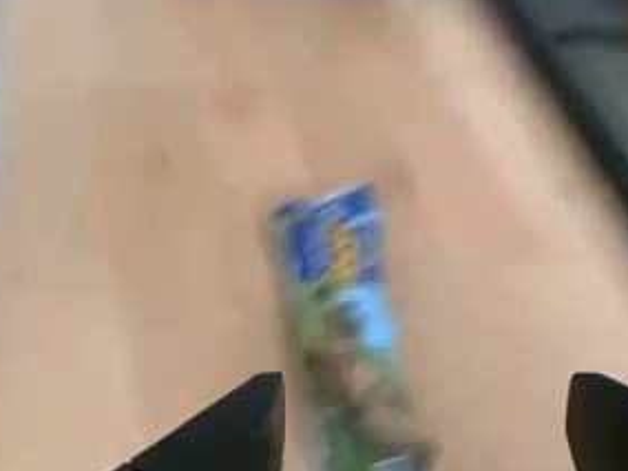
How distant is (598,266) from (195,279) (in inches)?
7.44

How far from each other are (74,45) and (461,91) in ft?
0.65

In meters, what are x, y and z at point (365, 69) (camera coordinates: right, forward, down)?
(0.028, 0.384, -0.087)

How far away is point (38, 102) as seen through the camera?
308mm

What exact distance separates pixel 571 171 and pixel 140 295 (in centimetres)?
23.6

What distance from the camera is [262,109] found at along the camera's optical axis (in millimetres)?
342

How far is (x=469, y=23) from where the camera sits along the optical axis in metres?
0.45

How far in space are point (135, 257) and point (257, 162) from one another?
0.247 ft

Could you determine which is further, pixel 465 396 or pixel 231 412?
pixel 465 396

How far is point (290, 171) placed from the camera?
1.048 feet

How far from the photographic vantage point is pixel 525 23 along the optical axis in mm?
438

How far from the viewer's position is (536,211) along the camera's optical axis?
1.137 ft

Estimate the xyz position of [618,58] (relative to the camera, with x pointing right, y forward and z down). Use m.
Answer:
(0.961, 2.228, -0.557)

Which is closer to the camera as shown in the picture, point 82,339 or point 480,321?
point 82,339

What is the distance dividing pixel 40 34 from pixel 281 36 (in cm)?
11.8

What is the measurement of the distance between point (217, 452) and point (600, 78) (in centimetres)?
227.7

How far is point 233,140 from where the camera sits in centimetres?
32.4

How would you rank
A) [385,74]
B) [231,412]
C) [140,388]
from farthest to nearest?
[385,74] > [140,388] > [231,412]

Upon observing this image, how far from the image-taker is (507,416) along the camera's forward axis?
263mm

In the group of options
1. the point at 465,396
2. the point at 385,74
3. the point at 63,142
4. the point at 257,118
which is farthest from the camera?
the point at 385,74

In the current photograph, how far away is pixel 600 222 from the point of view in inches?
13.88

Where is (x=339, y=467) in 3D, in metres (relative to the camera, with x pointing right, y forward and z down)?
(0.008, 0.228, 0.075)

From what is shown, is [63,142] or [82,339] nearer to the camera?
[82,339]
